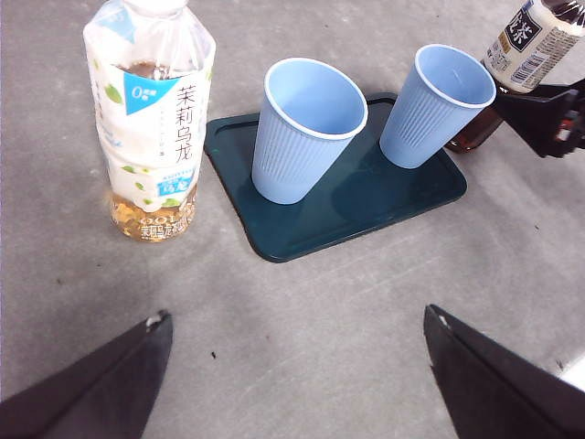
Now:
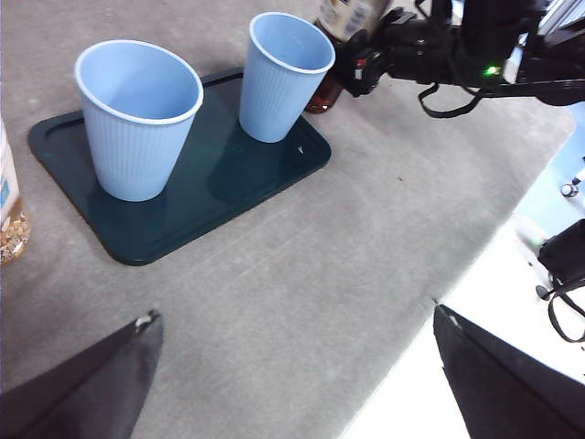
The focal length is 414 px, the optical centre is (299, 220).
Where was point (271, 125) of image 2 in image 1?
[412, 152]
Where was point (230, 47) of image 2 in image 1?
[380, 72]
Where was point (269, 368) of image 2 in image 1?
[378, 389]
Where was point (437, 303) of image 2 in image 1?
[561, 368]
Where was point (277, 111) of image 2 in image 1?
[423, 139]
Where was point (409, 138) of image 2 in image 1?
[551, 186]
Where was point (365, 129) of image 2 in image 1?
[504, 169]
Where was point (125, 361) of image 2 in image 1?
on the gripper
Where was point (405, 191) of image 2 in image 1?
[540, 241]
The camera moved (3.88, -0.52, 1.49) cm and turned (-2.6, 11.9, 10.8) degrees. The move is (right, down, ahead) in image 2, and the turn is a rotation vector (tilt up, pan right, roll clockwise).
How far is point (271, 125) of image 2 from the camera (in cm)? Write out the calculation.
In image 1: (412, 152)
Lens distortion: small
With the camera's turn undone = (412, 152) rotated by (2.6, -11.9, -10.8) degrees = (308, 123)
Shift in x = 308 - 271 = 37 px
Pixels from centre = 308 - 299 = 9 px
Depth = (focal length × move right - pixels from centre × move ahead) / shift = (414 × 3.88 - 9 × 1.49) / 37 = (1606.32 - 13.41) / 37 = 1592.91 / 37 = 43.1 cm
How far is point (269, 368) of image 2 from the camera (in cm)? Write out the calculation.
In image 1: (378, 389)
Lens distortion: small
With the camera's turn undone = (378, 389) rotated by (2.6, -11.9, -10.8) degrees = (318, 355)
Shift in x = 318 - 269 = 49 px
Pixels from centre = 318 - 299 = 19 px
Depth = (focal length × move right - pixels from centre × move ahead) / shift = (414 × 3.88 - 19 × 1.49) / 49 = (1606.32 - 28.31) / 49 = 1578.01 / 49 = 32.2 cm
